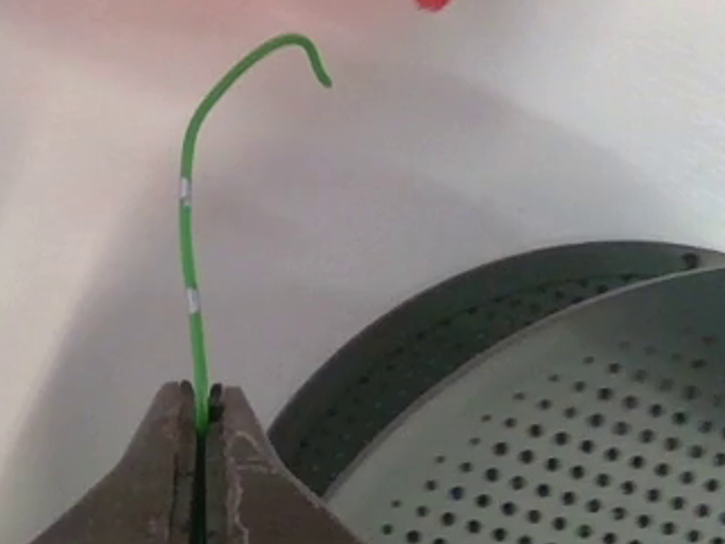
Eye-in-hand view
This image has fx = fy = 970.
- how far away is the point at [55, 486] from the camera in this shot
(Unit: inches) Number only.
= 8.5
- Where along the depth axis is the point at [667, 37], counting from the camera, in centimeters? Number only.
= 23.4
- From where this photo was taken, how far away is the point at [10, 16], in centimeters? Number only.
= 20.4
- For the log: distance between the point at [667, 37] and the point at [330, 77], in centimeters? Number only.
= 7.8
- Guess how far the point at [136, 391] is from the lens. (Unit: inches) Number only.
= 8.5
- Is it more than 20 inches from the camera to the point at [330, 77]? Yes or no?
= No
